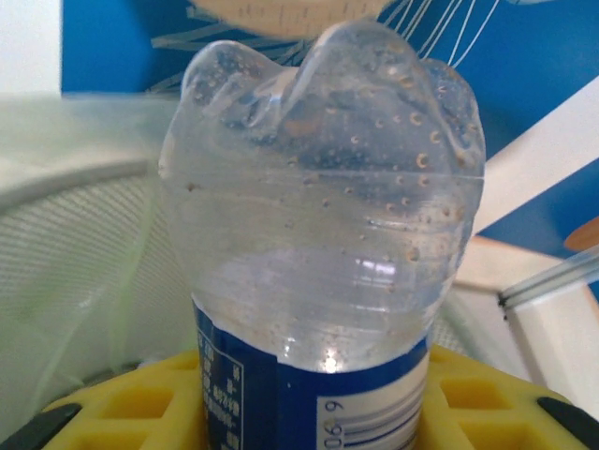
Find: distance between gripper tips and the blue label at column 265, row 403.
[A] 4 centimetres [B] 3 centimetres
[A]
